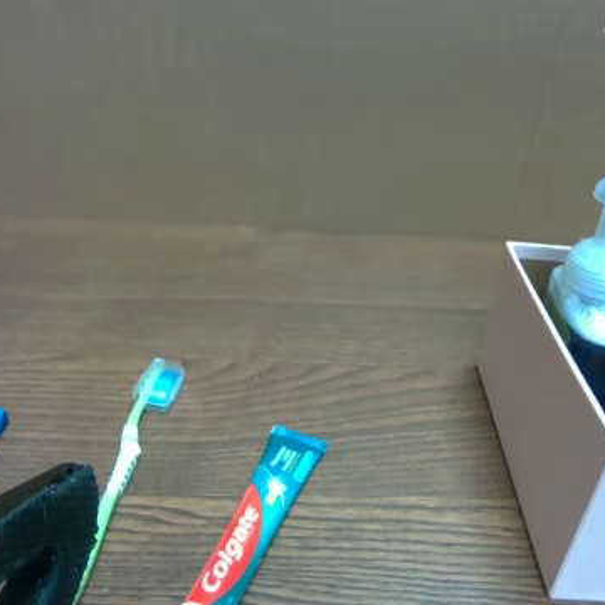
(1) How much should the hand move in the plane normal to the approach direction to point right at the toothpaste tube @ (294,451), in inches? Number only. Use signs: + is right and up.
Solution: -1.3, -5.6
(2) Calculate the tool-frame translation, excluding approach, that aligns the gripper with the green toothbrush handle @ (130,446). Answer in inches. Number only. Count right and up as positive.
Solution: -5.0, -5.4
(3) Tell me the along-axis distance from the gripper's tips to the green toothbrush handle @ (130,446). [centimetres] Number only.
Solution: 17.1
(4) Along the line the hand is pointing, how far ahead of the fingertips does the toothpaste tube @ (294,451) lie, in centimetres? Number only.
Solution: 17.5
